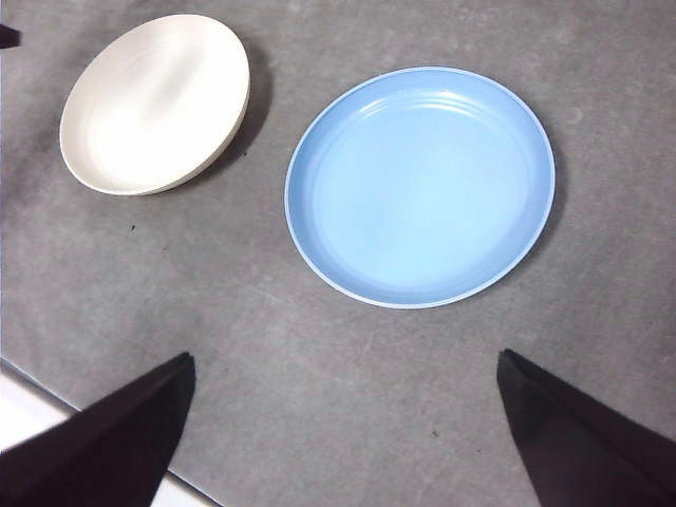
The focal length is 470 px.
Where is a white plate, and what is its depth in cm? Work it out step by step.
Location: (153, 100)
Endpoints: (73, 174), (240, 41)
Size in pixels = √((240 − 73)² + (174 − 41)²) = 213 px
Physical size ≈ 19.7 cm
Depth = focal length × physical size / size in pixels = 470 × 19.7 / 213 = 43.5 cm
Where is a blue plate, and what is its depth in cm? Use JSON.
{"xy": [423, 185], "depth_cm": 37.7}
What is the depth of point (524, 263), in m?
0.34
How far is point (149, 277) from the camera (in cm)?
41.3
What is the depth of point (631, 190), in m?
0.34
